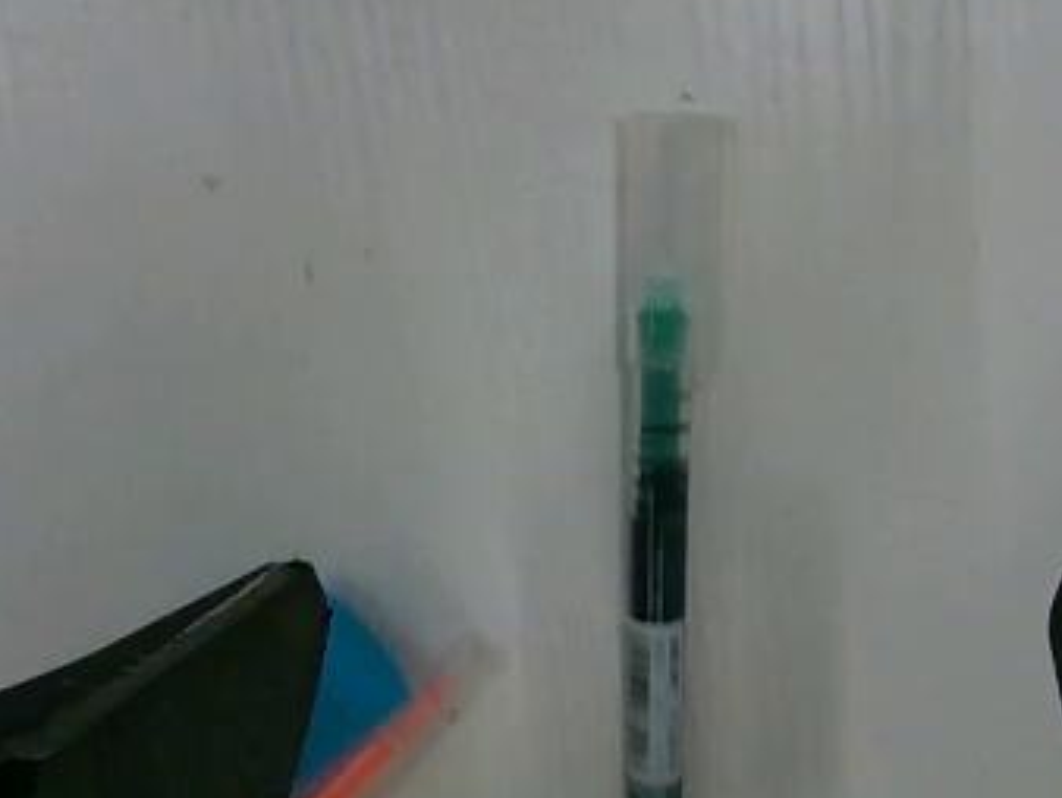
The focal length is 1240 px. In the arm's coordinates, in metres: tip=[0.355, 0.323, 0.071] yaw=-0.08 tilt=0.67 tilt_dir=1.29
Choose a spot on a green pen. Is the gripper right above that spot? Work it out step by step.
Green pen: pixel (673, 158)
Going straight down, the gripper lands at: (634, 482)
Offset right in the picture ≈ 0.008 m
Offset up in the picture ≈ 0.052 m
Picture right, in the arm's axes = (cos(yaw), sin(yaw)) = (cos(-0.08), sin(-0.08)) = (0.997, -0.080)
Picture up, in the arm's axes = (-sin(yaw), cos(yaw)) = (0.080, 0.997)
Move = offset right * picture right + offset up * picture up = 0.008 * (0.997, -0.080) + 0.052 * (0.080, 0.997) = (0.012, 0.051) m
Goal = tip + move = (0.355, 0.323) + (0.012, 0.051) = (0.367, 0.374) m
Distance to move = sqrt(0.012^2 + 0.051^2) = 0.052 m
Lined up (within 0.02 m)? 0.052 >= 0.02, so no
